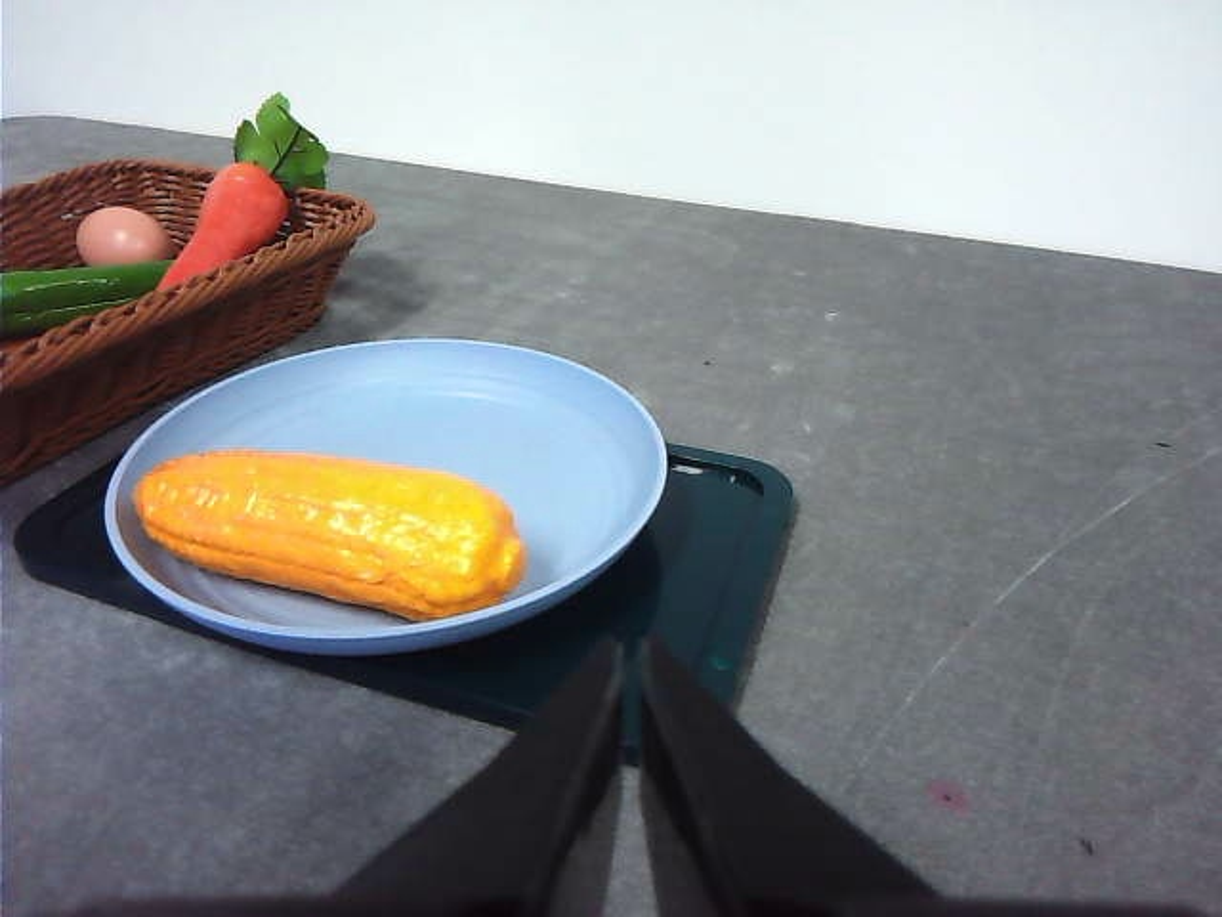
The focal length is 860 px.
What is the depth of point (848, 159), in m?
0.673
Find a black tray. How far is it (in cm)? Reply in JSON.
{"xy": [690, 583], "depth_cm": 31.2}
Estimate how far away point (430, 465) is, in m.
0.367
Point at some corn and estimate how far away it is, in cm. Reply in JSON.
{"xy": [413, 543], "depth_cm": 26.2}
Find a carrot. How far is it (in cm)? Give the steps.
Location: (281, 157)
Edges: (158, 283), (305, 130)
Span in the image = sqrt((305 - 158)^2 + (283 - 130)^2) = 212 px
Real span ≈ 11.4 cm
Depth = focal length * real span / span in the image = 860 * 11.4 / 212 = 46.2 cm
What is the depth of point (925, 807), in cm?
24.1
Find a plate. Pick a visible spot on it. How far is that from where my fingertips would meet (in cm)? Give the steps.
Where the fingertips would meet: pixel (633, 662), depth ≈ 12.3 cm
Plate: pixel (524, 421), depth ≈ 38.9 cm
Forward = object depth - fingertip depth = 38.9 - 12.3 = 26.6 cm
Right of the fingertips ≈ -4.7 cm
Down from the fingertips ≈ -4.5 cm
Distance = sqrt(forward^2 + right^2 + down^2) = sqrt(26.6^2 + (-4.7)^2 + (-4.5)^2) = 27.4 cm
